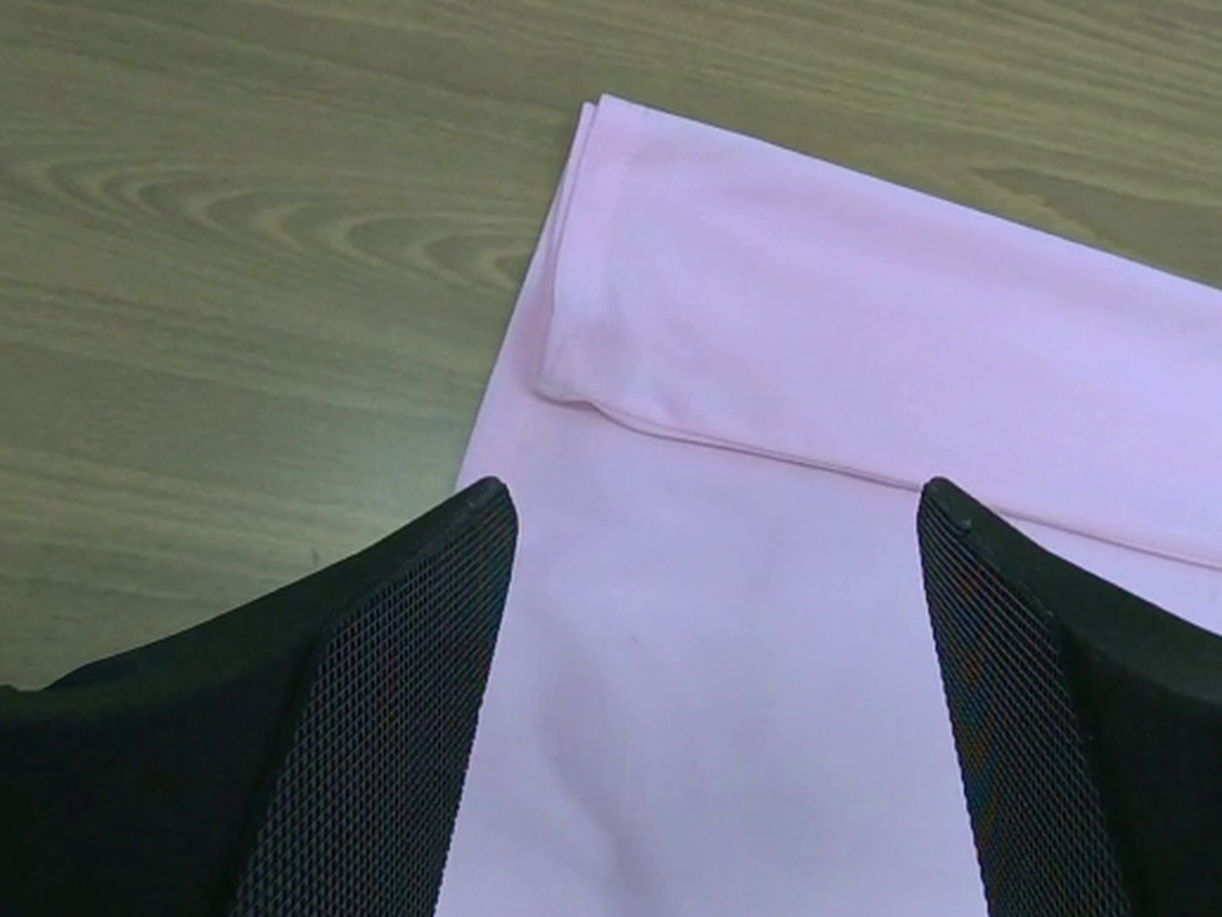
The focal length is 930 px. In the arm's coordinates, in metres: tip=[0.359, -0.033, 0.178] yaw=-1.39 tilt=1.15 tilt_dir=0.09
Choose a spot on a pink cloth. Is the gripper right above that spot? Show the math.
Pink cloth: at (761, 337)
Spot straight below the gripper: (639, 572)
Error right in the image: about 0.040 m
Error up in the image: about 0.081 m
Image right, in the arm's axes = (cos(yaw), sin(yaw)) = (cos(-1.39), sin(-1.39)) = (0.180, -0.984)
Image up, in the arm's axes = (-sin(yaw), cos(yaw)) = (0.984, 0.180)
Move = error right * image right + error up * image up = 0.040 * (0.180, -0.984) + 0.081 * (0.984, 0.180) = (0.087, -0.025) m
Goal = tip + move = (0.359, -0.033) + (0.087, -0.025) = (0.446, -0.058) m
Length of the move = sqrt(0.087^2 + (-0.025)^2) = 0.091 m
Lined up (within 0.02 m)? 0.091 >= 0.02, so no
